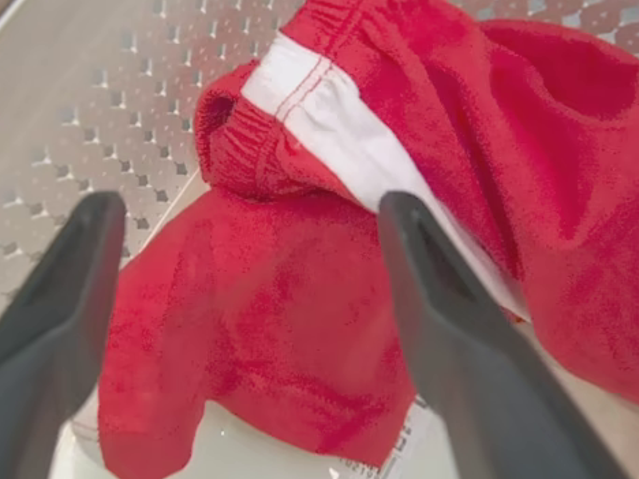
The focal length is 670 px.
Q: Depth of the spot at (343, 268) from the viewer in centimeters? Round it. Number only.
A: 19
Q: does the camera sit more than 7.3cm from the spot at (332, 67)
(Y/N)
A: Y
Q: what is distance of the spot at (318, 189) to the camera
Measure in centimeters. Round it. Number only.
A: 18
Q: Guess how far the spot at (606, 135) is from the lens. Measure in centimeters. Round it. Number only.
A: 17
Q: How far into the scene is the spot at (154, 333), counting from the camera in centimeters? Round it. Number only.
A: 19
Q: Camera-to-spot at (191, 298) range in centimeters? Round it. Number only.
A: 19
